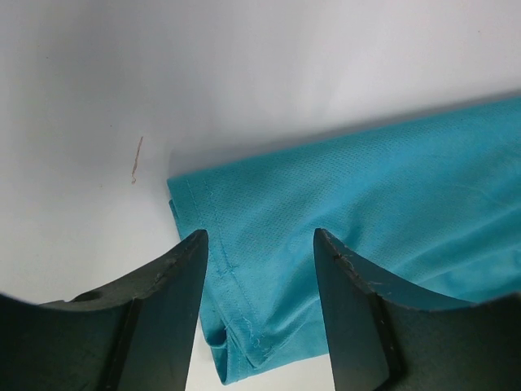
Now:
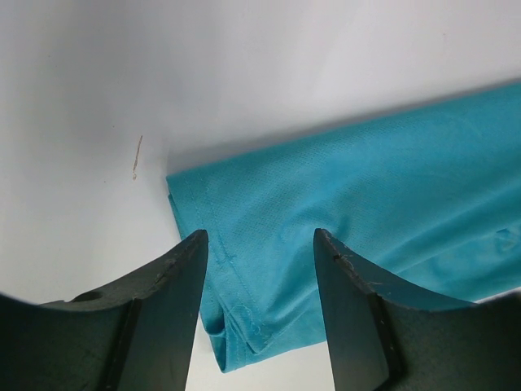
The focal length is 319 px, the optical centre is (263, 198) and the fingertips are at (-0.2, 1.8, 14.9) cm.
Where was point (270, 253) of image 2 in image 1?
[275, 264]
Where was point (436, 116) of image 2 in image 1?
[464, 122]
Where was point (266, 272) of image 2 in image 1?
[269, 283]
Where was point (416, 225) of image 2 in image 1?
[432, 238]
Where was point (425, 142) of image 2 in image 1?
[449, 150]
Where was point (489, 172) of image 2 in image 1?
[513, 183]
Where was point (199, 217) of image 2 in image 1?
[201, 224]
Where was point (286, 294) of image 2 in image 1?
[288, 305]
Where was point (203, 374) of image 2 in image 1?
[203, 384]
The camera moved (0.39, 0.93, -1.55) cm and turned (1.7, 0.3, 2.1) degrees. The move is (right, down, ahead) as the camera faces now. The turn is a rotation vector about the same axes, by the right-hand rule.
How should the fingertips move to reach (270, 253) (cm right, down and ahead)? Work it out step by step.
Same point in image 1: (275, 264)
Lens distortion: small
Corrected for the turn = (275, 264) rotated by (-1.7, -0.3, -2.1) degrees = (276, 273)
Parallax in y = 273 − 253 = 20 px
Pixels from centre = 273 − 198 = 75 px
Depth = (focal length × move down − pixels from centre × move ahead) / parallax = (319 × 0.93 − 75 × (-1.55)) / 20 = (296.67 − (-116.25)) / 20 = 412.92 / 20 = 20.6 cm
Right of the camera = (x − centre x) × depth / focal length = (270 − 263) × 20.6 / 319 = 0.5 cm
Down from the camera = (y − centre y) × depth / focal length = (253 − 198) × 20.6 / 319 = 3.6 cm
Offset = (right, down, depth) − fingertips = (0.5, 3.6, 20.6) − (-0.2, 1.8, 14.9) = (0.7, 1.8, 5.7) cm
Is that point where the fingertips would close? no
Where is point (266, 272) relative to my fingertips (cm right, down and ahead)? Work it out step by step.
Same point in image 1: (269, 283)
Lens distortion: small
Corrected for the turn = (269, 283) rotated by (-1.7, -0.3, -2.1) degrees = (271, 293)
Parallax in y = 293 − 272 = 21 px
Pixels from centre = 293 − 198 = 95 px
Depth = (focal length × move down − pixels from centre × move ahead) / parallax = (319 × 0.93 − 95 × (-1.55)) / 21 = (296.67 − (-147.25)) / 21 = 443.92 / 21 = 21.1 cm
Right of the camera = (x − centre x) × depth / focal length = (266 − 263) × 21.1 / 319 = 0.2 cm
Down from the camera = (y − centre y) × depth / focal length = (272 − 198) × 21.1 / 319 = 4.9 cm
Offset = (right, down, depth) − fingertips = (0.2, 4.9, 21.1) − (-0.2, 1.8, 14.9) = (0.4, 3.1, 6.2) cm
Is that point where the fingertips would close? no
